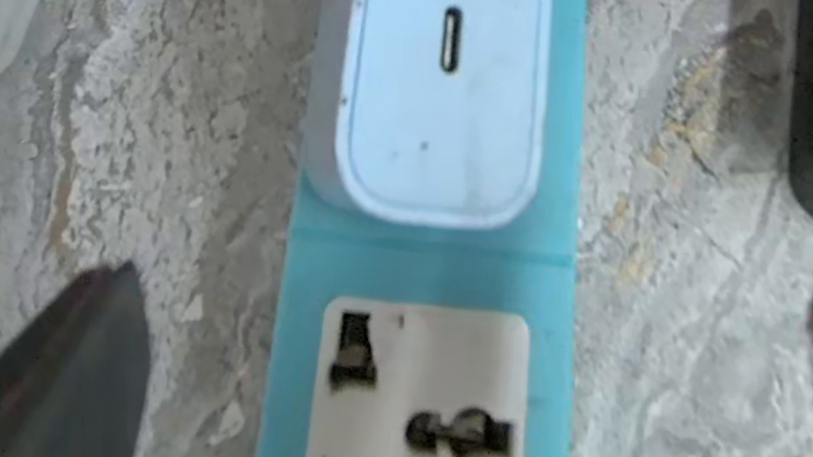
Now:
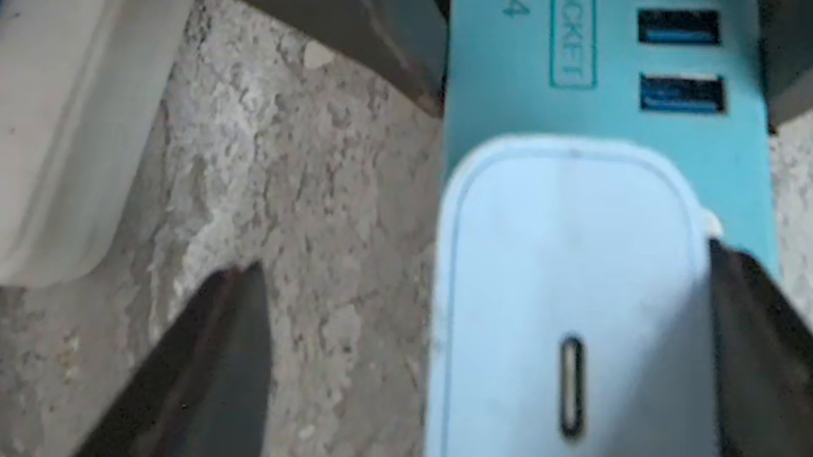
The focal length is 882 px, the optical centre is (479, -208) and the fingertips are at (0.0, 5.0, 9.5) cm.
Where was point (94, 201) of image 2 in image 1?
[9, 6]
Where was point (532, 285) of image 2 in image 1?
out of view
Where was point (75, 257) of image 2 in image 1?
out of view
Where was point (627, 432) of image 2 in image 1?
[489, 71]
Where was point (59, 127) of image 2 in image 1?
out of view
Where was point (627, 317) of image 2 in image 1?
out of view
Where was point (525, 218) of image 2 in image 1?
out of view
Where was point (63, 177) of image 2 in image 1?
out of view
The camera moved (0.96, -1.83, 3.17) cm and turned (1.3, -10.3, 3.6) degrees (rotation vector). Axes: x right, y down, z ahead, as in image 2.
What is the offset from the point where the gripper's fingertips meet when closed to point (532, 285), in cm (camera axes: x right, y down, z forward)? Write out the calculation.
Same point in image 1: out of view, so can't triangulate
Estimated depth ≈ 8.7 cm
Right of the camera ≈ 0.5 cm
Down from the camera ≈ 4.6 cm
From the fingertips = (right, down, depth) - fingertips = (0.5, 4.6, 8.7) - (0.0, 5.0, 9.5) = (0.5, -0.4, -0.8) cm
If I closed now, would that point be between the fingertips? yes
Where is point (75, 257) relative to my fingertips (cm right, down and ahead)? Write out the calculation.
Same point in image 1: out of view, so can't triangulate
Estimated depth ≈ 15.0 cm
Right of the camera ≈ -6.9 cm
Down from the camera ≈ 7.4 cm
From the fingertips = (right, down, depth) - fingertips = (-6.9, 7.4, 15.0) - (0.0, 5.0, 9.5) = (-6.9, 2.4, 5.5) cm
If I closed now, would that point be between the fingertips? no
